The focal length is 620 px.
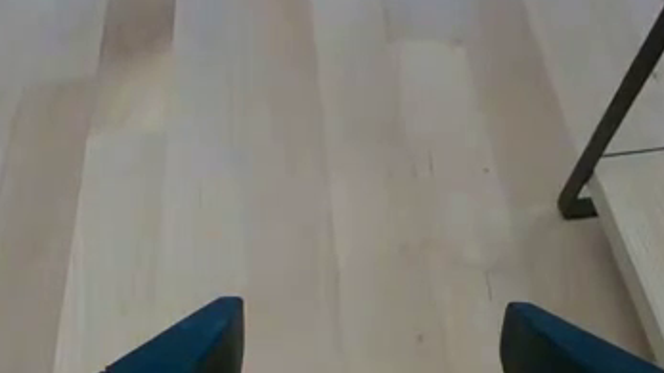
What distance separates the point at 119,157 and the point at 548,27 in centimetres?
28.5

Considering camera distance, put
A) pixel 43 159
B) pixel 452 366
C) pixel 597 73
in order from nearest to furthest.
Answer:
pixel 452 366 → pixel 43 159 → pixel 597 73

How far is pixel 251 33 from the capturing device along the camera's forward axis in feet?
1.362

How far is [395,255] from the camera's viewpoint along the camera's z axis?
1.058 feet

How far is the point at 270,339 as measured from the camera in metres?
0.298

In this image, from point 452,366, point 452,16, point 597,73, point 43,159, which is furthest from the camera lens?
point 452,16

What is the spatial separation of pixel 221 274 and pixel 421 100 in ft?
0.530

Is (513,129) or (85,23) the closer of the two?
(513,129)

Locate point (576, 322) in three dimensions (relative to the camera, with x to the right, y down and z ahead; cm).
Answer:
(12.0, 6.7, 30.1)

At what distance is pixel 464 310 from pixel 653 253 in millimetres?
89

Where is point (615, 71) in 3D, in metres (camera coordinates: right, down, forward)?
(0.176, -0.071, 0.392)

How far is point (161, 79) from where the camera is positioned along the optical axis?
0.394 metres

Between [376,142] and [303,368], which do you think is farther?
[376,142]

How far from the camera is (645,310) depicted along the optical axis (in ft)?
0.860

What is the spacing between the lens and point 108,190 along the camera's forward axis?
1.140ft

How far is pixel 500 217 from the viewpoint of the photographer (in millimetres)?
335

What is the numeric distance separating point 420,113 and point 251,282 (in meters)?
0.145

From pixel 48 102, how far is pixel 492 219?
27.6 centimetres

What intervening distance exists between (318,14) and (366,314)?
8.57 inches

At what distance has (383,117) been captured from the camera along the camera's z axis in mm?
374

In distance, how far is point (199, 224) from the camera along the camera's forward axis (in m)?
0.334

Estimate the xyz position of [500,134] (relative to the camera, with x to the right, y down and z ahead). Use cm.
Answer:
(9.8, -3.0, 36.6)
